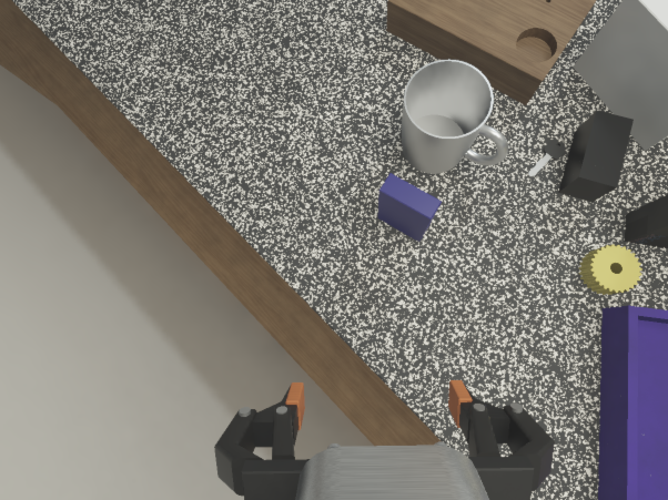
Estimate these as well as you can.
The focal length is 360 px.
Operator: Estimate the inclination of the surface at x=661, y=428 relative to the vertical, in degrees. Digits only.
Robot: 90
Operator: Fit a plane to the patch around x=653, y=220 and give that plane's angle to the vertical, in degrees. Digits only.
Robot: 0
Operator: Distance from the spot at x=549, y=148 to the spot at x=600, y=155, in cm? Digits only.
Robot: 5
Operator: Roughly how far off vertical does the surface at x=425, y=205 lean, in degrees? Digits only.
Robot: 90
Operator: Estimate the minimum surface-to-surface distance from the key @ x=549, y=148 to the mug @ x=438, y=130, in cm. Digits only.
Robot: 5
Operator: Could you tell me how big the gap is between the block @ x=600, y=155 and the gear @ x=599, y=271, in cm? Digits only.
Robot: 5
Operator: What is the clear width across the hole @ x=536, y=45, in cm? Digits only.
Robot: 4
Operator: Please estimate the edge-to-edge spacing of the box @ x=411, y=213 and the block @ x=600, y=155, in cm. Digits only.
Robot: 14
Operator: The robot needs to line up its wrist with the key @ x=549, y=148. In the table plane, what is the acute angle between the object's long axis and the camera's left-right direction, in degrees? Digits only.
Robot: 45
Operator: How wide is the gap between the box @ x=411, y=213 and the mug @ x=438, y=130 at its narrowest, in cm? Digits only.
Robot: 5
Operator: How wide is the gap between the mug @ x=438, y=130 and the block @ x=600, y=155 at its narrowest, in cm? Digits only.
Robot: 7
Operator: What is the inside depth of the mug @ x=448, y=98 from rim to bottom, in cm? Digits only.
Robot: 8
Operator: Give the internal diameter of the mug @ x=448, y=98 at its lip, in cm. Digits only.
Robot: 8
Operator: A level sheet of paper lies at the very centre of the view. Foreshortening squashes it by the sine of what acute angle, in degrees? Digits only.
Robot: 76
